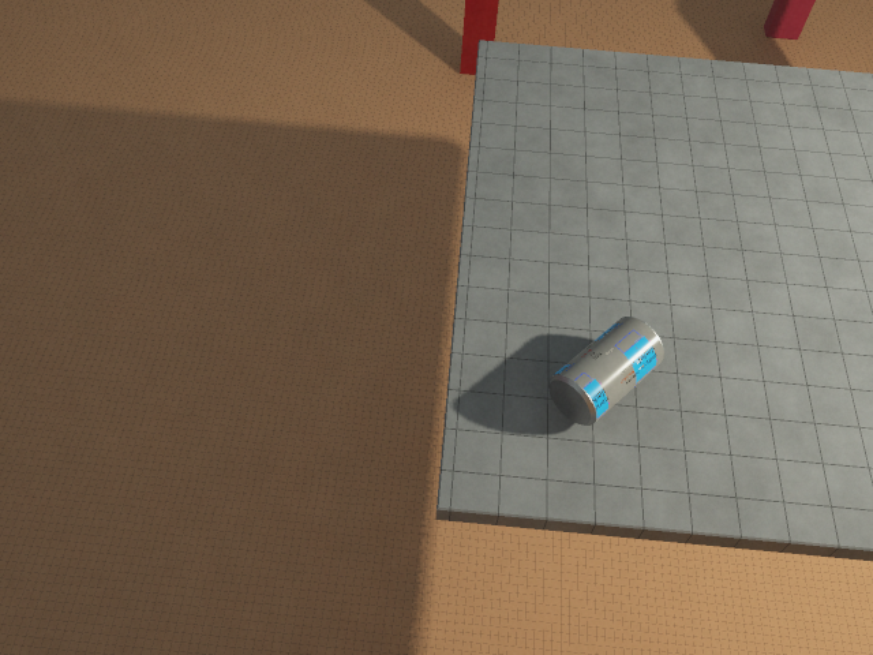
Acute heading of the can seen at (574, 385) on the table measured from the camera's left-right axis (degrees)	43
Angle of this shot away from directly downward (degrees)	35
